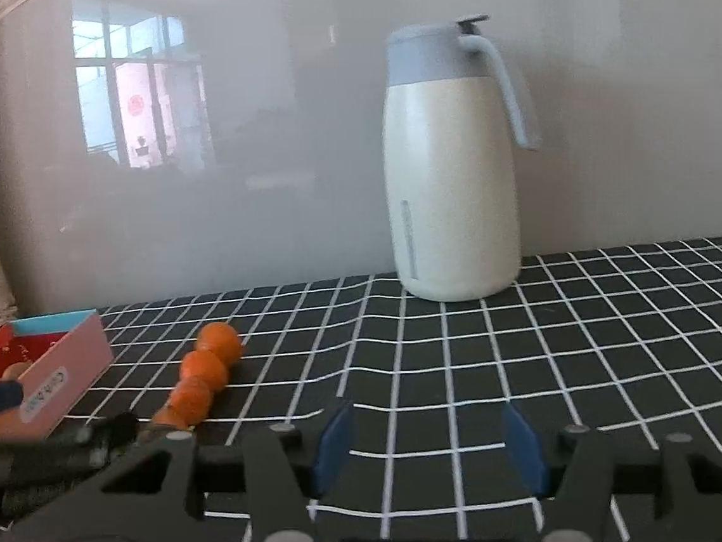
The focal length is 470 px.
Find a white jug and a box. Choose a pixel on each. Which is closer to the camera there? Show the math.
White jug: pixel (449, 173), depth ≈ 41.7 cm
Box: pixel (68, 351), depth ≈ 34.8 cm
Comparison: 34.8 < 41.7
Closer to the camera: box
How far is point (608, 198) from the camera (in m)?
0.549
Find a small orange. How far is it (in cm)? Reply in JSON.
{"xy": [199, 362], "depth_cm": 33.9}
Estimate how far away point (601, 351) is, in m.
0.350
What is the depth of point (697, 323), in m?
0.365
